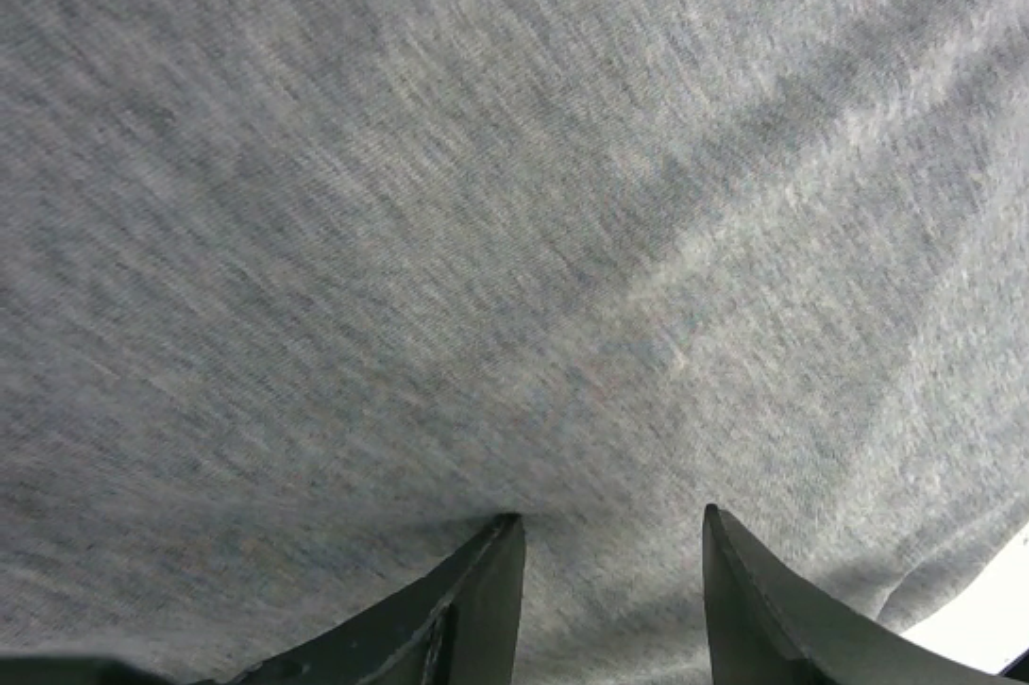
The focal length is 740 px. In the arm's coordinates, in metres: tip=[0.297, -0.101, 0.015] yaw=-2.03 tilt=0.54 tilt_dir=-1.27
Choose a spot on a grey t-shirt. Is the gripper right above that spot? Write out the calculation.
Grey t-shirt: at (384, 265)
Where the gripper would land: (594, 512)
Gap right in the image ≈ -0.035 m
Gap up in the image ≈ 0.057 m
Image right, in the arm's axes = (cos(yaw), sin(yaw)) = (cos(-2.03), sin(-2.03)) = (-0.443, -0.896)
Image up, in the arm's axes = (-sin(yaw), cos(yaw)) = (0.896, -0.443)
Move = gap right * image right + gap up * image up = -0.035 * (-0.443, -0.896) + 0.057 * (0.896, -0.443) = (0.067, 0.006) m
New position = tip + move = (0.297, -0.101) + (0.067, 0.006) = (0.364, -0.095) m
Distance to move = sqrt(0.067^2 + 0.006^2) = 0.067 m
Lined up (within 0.02 m)? 0.067 >= 0.02, so no
